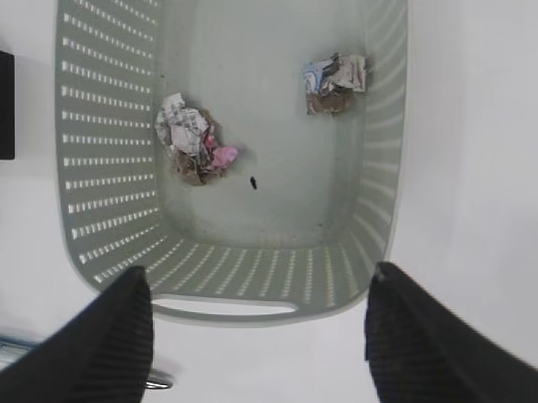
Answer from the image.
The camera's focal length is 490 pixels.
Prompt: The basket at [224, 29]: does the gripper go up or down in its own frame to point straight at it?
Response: up

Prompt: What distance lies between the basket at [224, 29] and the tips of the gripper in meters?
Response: 0.223

